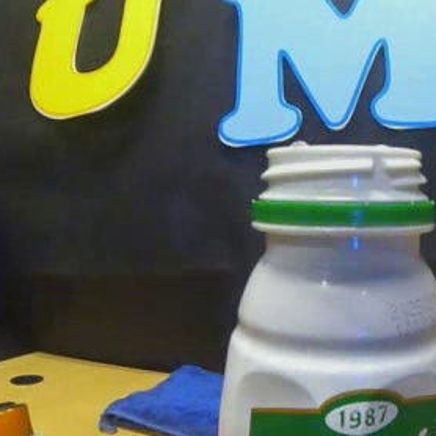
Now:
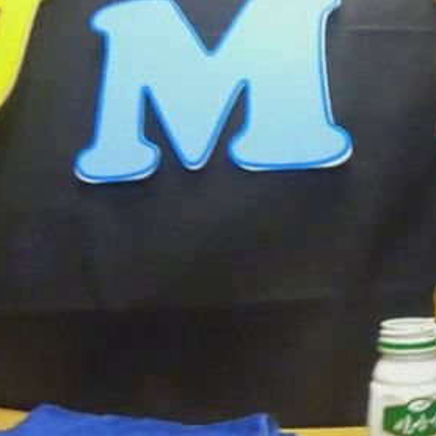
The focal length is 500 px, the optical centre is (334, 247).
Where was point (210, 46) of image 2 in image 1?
[344, 9]
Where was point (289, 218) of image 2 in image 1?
out of view
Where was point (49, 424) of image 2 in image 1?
[188, 385]
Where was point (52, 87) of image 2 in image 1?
[189, 57]
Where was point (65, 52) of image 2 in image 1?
[197, 23]
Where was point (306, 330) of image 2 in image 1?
out of view
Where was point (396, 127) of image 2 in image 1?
out of view
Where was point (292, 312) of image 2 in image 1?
out of view
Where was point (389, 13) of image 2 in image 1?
out of view
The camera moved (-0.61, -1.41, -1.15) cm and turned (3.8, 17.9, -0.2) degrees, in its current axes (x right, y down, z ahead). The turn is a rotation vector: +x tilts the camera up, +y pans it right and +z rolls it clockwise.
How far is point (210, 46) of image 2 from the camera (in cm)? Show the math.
Match in image 1: (344, 9)
Lens distortion: too large to triangulate
Estimated depth ≈ 59.8 cm
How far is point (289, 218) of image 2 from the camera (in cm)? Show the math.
Match in image 1: out of view, so can't triangulate
Estimated depth ≈ 60.2 cm
